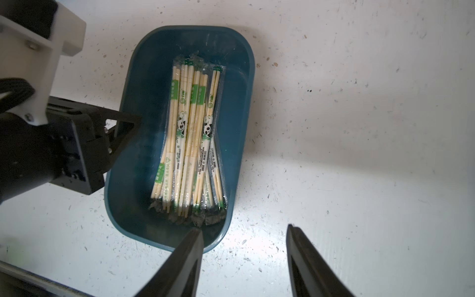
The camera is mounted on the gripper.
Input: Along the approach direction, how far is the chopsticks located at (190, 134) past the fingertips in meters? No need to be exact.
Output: about 0.17 m
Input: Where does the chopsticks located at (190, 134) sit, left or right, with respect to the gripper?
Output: left
